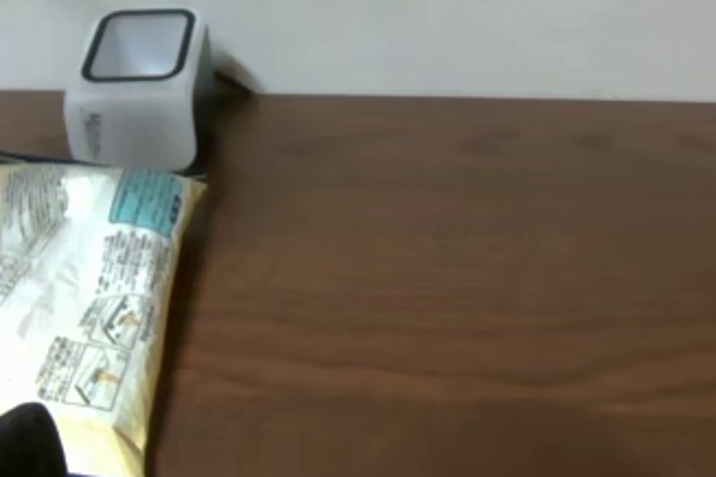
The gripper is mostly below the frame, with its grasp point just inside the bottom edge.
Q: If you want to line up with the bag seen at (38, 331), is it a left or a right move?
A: My answer: left.
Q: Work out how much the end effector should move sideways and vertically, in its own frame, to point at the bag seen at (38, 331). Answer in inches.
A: Go 6.3 in left and 4.2 in down.
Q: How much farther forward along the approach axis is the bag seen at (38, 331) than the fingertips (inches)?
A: 7.1 in or so.
